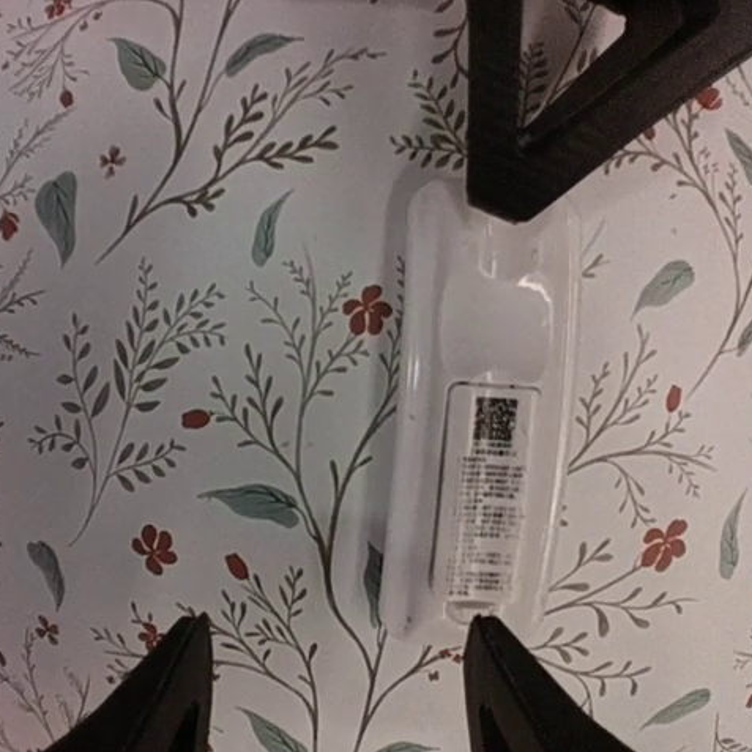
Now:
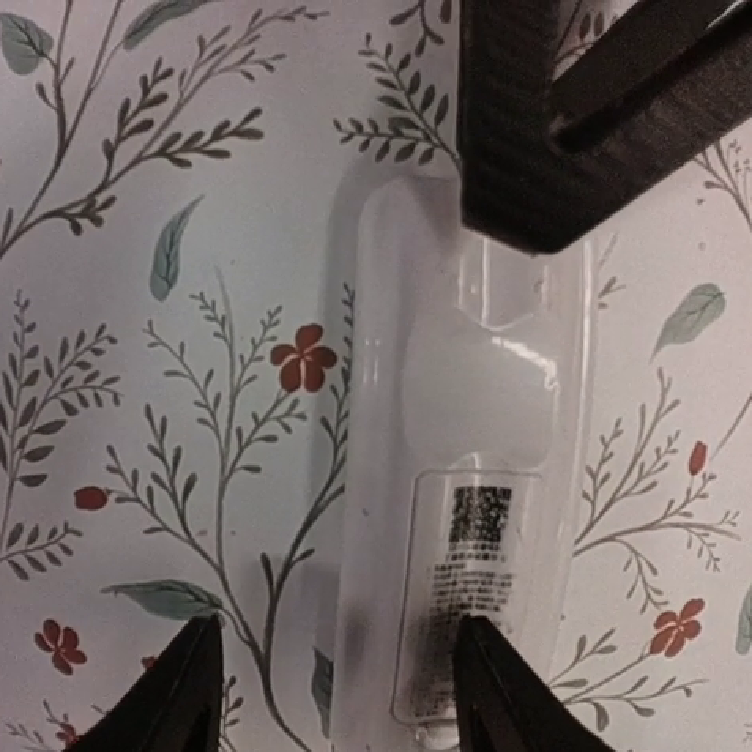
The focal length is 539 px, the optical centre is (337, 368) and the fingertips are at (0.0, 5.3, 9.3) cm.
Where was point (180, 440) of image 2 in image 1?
[271, 371]
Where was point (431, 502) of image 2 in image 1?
[459, 407]
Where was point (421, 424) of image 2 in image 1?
[453, 350]
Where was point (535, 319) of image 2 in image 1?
[532, 276]
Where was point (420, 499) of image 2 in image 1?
[451, 405]
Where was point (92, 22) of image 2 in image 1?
[198, 53]
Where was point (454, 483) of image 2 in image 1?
[476, 393]
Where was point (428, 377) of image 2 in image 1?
[456, 316]
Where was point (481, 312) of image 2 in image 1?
[493, 271]
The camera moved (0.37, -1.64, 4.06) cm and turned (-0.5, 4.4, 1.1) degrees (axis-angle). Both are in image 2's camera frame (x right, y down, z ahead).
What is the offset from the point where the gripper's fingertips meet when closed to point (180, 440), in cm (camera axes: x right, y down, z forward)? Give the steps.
In image 1: (271, 371)
Lens distortion: small
Without the rotation = (271, 371) rotated by (0.5, -4.4, -1.1) degrees = (229, 368)
Parallax in y = 368 - 440 = -72 px
Pixels from centre = 368 - 368 = 0 px
Depth = (focal length * move down - pixels from centre * move ahead) / parallax = (539 * (-1.64) - 0 * 4.06) / (-72) = (-883.96 - 0) / (-72) = -883.96 / (-72) = 12.3 cm
Right of the camera = (x - centre x) * depth / focal length = (180 - 337) * 12.3 / 539 = -3.6 cm
Down from the camera = (y - centre y) * depth / focal length = (440 - 368) * 12.3 / 539 = 1.6 cm
Offset = (right, down, depth) - fingertips = (-3.6, 1.6, 12.3) - (0.0, 5.3, 9.3) = (-3.6, -3.7, 3.0) cm
Between the fingers? no
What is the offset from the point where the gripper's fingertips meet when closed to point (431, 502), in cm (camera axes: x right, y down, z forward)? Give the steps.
In image 1: (459, 407)
Lens distortion: small
Without the rotation = (459, 407) rotated by (0.5, -4.4, -1.1) degrees = (417, 400)
Parallax in y = 400 - 502 = -102 px
Pixels from centre = 400 - 368 = 32 px
Depth = (focal length * move down - pixels from centre * move ahead) / parallax = (539 * (-1.64) - 32 * 4.06) / (-102) = (-883.96 - 129.92) / (-102) = -1013.88 / (-102) = 9.9 cm
Right of the camera = (x - centre x) * depth / focal length = (431 - 337) * 9.9 / 539 = 1.7 cm
Down from the camera = (y - centre y) * depth / focal length = (502 - 368) * 9.9 / 539 = 2.5 cm
Offset = (right, down, depth) - fingertips = (1.7, 2.5, 9.9) - (0.0, 5.3, 9.3) = (1.7, -2.8, 0.6) cm
Between the fingers? no
